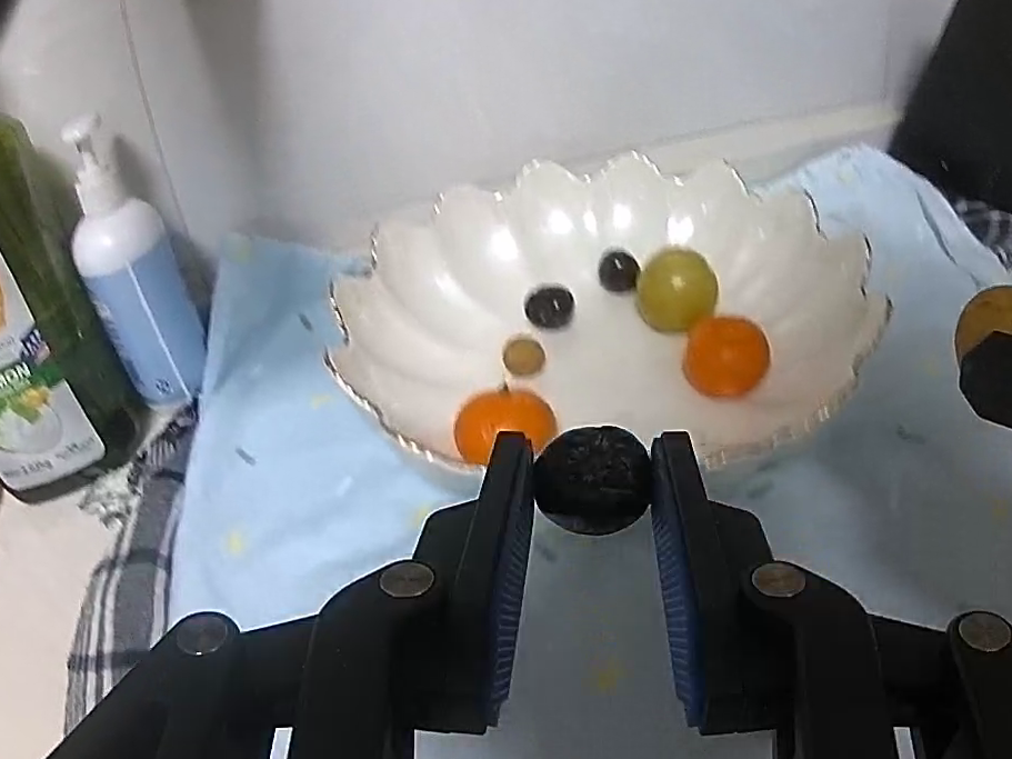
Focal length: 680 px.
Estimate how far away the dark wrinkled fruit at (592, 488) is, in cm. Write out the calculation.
Physical span ≈ 2.0 cm
Edges: (592, 427), (592, 533)
Span in pixels = 533 − 427 = 106 px
Distance from the camera = focal length × physical span / span in pixels = 680 × 2.0 / 106 = 12.8 cm
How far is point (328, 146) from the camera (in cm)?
40.9
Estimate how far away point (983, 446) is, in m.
0.306
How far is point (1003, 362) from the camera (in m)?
0.117
